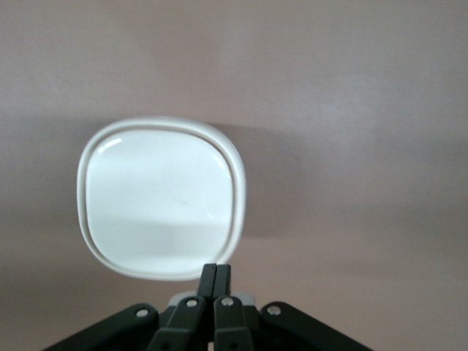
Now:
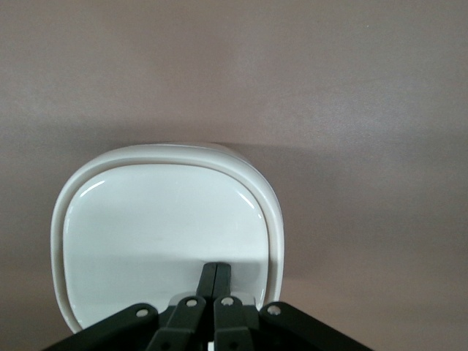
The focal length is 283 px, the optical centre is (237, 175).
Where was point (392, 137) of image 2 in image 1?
[348, 122]
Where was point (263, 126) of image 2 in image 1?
[242, 110]
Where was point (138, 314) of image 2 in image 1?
on the gripper
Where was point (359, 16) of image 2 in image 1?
[322, 22]
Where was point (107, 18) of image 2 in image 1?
[116, 17]
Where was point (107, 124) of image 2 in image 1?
[114, 105]
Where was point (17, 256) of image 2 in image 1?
[37, 213]
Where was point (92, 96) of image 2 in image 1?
[102, 81]
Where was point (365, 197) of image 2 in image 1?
[325, 171]
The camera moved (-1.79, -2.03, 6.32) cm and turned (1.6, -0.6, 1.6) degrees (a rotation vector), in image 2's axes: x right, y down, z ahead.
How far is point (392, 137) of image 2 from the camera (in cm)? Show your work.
In image 1: (348, 122)
Lens distortion: small
With the camera's turn undone = (348, 122) rotated by (-1.6, 0.6, -1.6) degrees = (349, 127)
Parallax in x = 349 - 392 = -43 px
Pixels from centre = 349 - 237 = 112 px
Depth = (focal length × move right - pixels from centre × move ahead) / parallax = (283 × (-1.79) - 112 × 6.32) / (-43) = (-506.57 - 707.84) / (-43) = -1214.41 / (-43) = 28.2 cm
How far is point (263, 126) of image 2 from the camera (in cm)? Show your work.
In image 1: (242, 110)
Lens distortion: small
With the camera's turn undone = (242, 110) rotated by (-1.6, 0.6, -1.6) degrees = (243, 118)
Parallax in x = 243 - 263 = -20 px
Pixels from centre = 243 - 237 = 6 px
Depth = (focal length × move right - pixels from centre × move ahead) / parallax = (283 × (-1.79) - 6 × 6.32) / (-20) = (-506.57 - 37.92) / (-20) = -544.49 / (-20) = 27.2 cm
